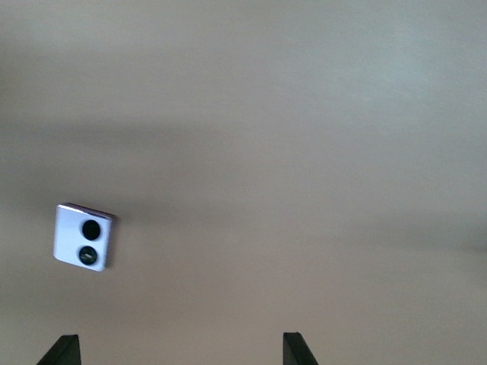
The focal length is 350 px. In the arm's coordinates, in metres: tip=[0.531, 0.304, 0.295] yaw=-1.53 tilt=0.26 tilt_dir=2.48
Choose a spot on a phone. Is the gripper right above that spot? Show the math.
Phone: at (85, 238)
Going straight down, the gripper lands at: (232, 190)
Offset right in the picture ~ -0.199 m
Offset up in the picture ~ -0.067 m
Picture right, in the arm's axes = (cos(yaw), sin(yaw)) = (cos(-1.53), sin(-1.53)) = (0.041, -0.999)
Picture up, in the arm's axes = (-sin(yaw), cos(yaw)) = (0.999, 0.041)
Move = offset right * picture right + offset up * picture up = -0.199 * (0.041, -0.999) + (-0.067) * (0.999, 0.041) = (-0.075, 0.196) m
Target = tip + move = (0.531, 0.304) + (-0.075, 0.196) = (0.456, 0.500) m
Length of the move = sqrt((-0.075)**2 + 0.196**2) = 0.210 m
Lined up (within 0.02 m)? 0.210 >= 0.02, so no
